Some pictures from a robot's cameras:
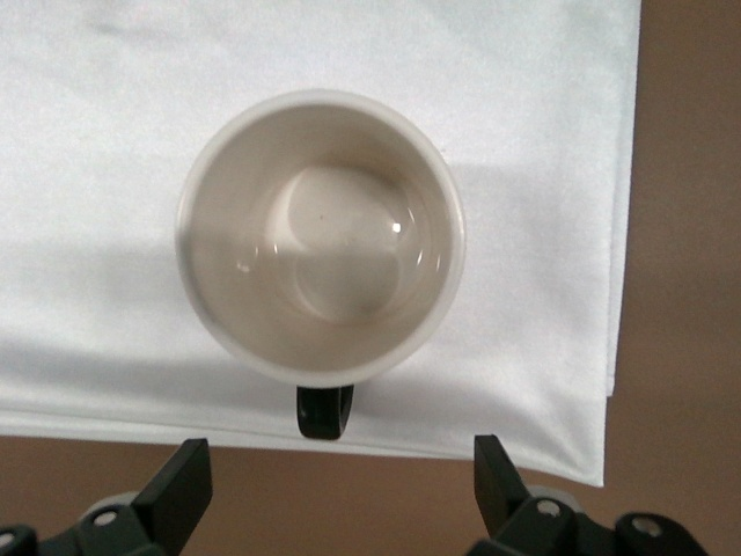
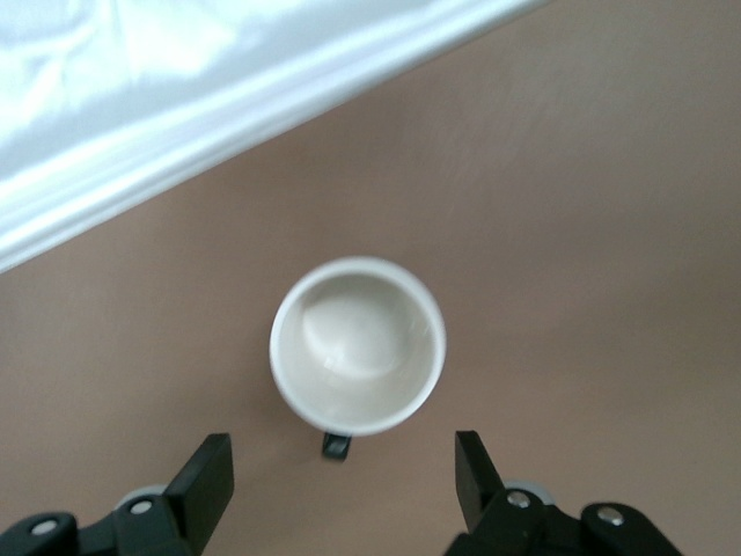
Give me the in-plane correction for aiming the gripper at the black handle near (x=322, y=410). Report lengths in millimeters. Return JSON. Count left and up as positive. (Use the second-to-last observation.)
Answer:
{"left_mm": 9, "up_mm": 6}
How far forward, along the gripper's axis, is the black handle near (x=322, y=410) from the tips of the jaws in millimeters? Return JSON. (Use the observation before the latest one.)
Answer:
{"result_mm": 16}
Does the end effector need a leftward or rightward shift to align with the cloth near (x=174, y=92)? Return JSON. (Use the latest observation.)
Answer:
{"result": "left"}
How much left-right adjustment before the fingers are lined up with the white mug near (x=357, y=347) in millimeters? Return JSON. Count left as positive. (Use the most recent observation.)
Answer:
{"left_mm": -2}
